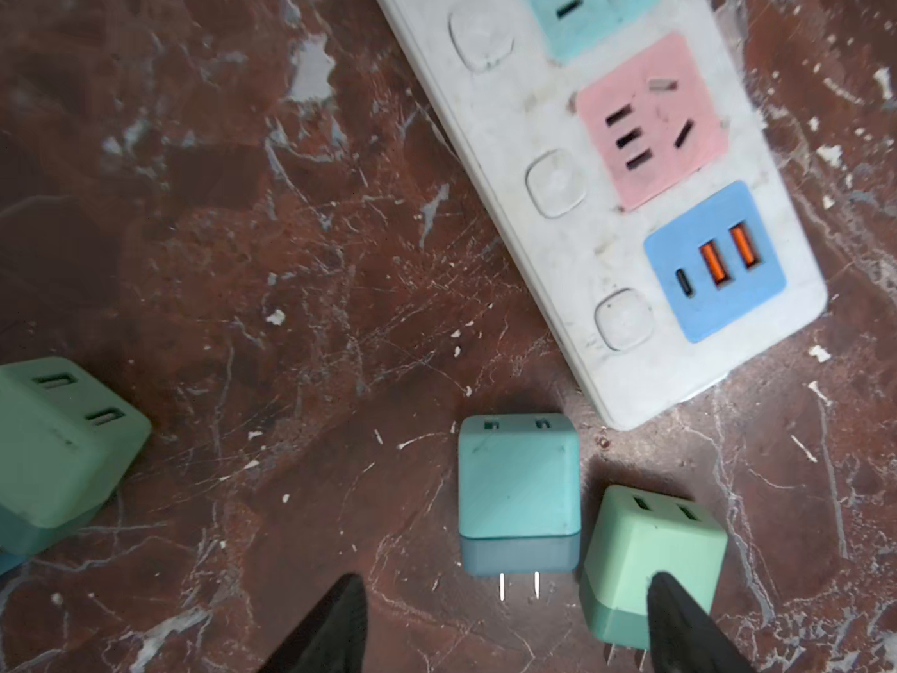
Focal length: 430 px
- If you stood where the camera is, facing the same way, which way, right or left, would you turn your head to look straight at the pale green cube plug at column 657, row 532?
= right
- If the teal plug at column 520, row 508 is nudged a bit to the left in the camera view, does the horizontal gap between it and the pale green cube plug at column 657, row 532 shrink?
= no
